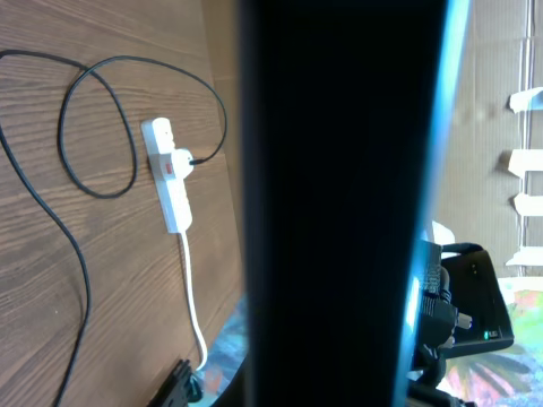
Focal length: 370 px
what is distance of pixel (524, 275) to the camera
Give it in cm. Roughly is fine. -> 89 centimetres
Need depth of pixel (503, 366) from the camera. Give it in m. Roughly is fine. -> 0.96 metres
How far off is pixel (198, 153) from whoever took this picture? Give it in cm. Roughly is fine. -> 83 centimetres
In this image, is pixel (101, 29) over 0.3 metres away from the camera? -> yep
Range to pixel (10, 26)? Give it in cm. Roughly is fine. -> 42 centimetres
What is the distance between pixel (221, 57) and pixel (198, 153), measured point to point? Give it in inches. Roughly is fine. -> 11 inches
